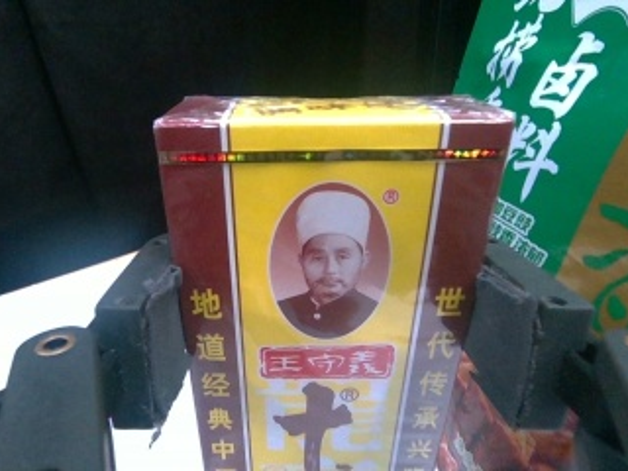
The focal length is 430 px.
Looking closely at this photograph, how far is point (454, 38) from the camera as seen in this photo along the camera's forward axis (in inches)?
51.50

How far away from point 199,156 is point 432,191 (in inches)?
1.66

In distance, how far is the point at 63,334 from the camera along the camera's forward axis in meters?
0.07

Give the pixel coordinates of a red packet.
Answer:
(503, 432)

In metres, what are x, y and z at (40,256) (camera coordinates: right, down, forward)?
(-0.711, 0.053, 1.052)

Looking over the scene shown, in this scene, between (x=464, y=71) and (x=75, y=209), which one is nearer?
(x=464, y=71)

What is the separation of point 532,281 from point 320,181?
0.137 feet

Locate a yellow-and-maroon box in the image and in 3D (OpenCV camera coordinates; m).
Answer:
(328, 295), at (0.003, 0.012, 0.087)

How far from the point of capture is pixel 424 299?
0.09 meters

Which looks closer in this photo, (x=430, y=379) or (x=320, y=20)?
(x=430, y=379)

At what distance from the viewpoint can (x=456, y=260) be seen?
8.5cm

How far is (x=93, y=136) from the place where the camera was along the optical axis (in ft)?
3.30

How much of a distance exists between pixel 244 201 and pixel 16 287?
1.24 metres

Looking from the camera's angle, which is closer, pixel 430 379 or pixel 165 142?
pixel 165 142

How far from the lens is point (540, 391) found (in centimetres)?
7.5

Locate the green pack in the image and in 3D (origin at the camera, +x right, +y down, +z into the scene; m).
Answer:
(591, 126), at (0.078, -0.031, 0.126)

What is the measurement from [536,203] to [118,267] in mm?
330

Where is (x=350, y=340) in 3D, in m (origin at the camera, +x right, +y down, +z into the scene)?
(0.008, 0.022, 0.092)

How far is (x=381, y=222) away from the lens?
0.266 ft

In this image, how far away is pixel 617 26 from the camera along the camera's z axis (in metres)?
0.12
